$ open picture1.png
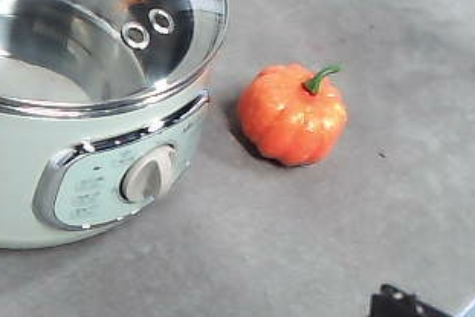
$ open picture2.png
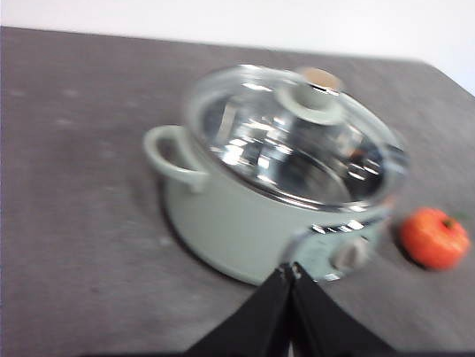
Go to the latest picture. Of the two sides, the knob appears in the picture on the right.
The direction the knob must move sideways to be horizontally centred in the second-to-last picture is right.
